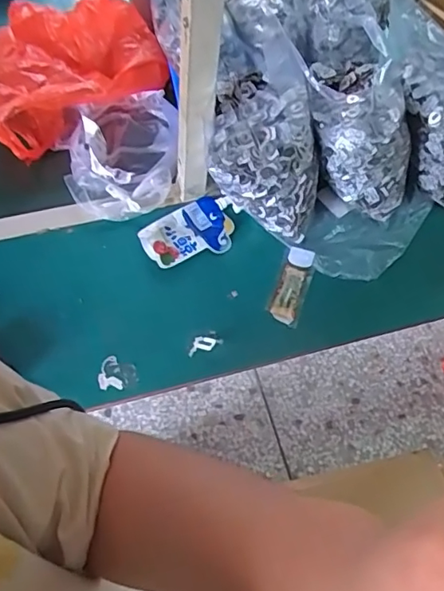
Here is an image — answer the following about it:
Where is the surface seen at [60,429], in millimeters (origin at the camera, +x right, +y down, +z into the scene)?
(-89, 74, 291)

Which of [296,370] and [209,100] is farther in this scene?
[296,370]

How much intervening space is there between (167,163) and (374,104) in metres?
0.347

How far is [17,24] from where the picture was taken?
3.262 ft

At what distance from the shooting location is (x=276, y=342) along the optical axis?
80.6 cm

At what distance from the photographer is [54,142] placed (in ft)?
3.195

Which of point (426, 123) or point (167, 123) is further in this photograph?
point (167, 123)

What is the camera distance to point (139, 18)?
1002 mm

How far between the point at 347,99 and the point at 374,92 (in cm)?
4.4

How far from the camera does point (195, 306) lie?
32.44 inches

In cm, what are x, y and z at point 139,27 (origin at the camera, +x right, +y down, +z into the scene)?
(-15.7, -51.1, 101.1)

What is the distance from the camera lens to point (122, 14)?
99.5cm

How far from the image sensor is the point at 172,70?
0.935 metres

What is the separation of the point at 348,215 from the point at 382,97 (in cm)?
19.9

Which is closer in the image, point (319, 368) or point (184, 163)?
point (184, 163)

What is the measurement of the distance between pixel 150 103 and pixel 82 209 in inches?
9.56

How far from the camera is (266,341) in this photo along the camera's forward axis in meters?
0.805

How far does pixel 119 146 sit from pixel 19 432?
0.771 meters

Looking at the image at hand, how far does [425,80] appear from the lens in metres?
0.833

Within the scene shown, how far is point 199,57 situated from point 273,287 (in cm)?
35.8

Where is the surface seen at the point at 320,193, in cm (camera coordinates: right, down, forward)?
(17.0, -17.5, 92.5)

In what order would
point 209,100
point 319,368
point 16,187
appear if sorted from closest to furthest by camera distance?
point 209,100
point 16,187
point 319,368

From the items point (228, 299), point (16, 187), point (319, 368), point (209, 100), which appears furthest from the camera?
point (319, 368)
